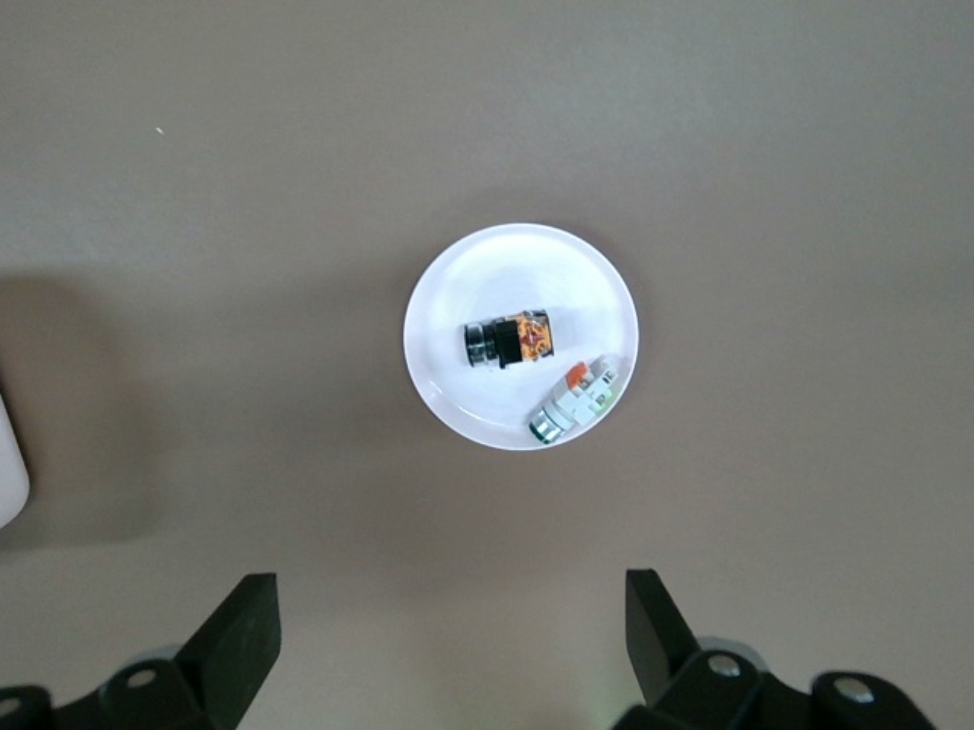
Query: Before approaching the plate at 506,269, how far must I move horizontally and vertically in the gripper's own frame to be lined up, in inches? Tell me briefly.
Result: Move 1.0 in right and 4.0 in up.
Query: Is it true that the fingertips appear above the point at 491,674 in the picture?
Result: Yes.
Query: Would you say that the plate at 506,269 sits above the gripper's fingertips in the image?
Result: Yes.
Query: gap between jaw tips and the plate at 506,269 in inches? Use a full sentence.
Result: The gap from the gripper tips to the plate at 506,269 is around 13.3 in.
